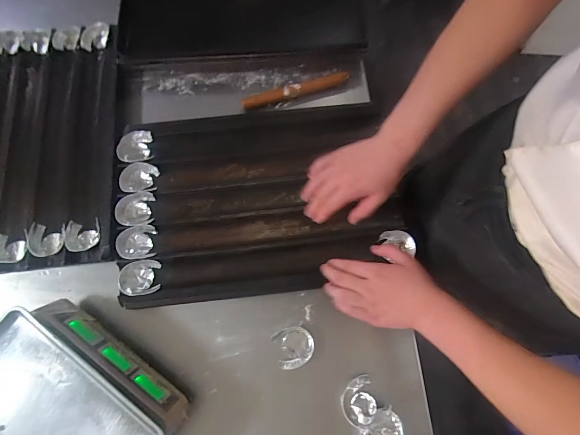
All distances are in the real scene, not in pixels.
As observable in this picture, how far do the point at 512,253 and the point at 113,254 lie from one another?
2.270 feet

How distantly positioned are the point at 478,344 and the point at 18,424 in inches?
26.70

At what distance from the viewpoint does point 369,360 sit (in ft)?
2.081

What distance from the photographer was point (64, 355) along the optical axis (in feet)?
1.707

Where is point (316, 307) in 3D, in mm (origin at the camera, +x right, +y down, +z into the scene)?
(55, 184, 649)

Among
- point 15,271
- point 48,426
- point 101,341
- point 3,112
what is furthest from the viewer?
point 3,112

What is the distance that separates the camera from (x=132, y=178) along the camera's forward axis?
0.690m

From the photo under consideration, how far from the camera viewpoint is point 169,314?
0.640 metres

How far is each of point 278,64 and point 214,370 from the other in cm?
72.3

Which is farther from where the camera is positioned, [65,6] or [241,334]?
[65,6]

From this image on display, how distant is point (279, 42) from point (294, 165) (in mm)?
1563

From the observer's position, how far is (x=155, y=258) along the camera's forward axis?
2.114 ft

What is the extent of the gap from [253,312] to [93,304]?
329 millimetres

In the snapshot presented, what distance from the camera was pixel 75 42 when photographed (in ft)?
2.596

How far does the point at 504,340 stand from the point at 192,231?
0.563m

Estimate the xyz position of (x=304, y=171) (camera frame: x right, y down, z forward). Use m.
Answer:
(0.032, -0.102, 0.715)

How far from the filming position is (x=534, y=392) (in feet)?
1.065

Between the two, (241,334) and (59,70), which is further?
(59,70)

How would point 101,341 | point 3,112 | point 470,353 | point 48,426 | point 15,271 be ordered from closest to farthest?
point 470,353 → point 48,426 → point 101,341 → point 15,271 → point 3,112

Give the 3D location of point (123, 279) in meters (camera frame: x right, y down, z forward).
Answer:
(-0.330, 0.123, 0.633)

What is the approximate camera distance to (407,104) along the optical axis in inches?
18.43

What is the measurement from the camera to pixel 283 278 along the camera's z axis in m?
0.641

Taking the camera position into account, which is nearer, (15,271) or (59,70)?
(15,271)
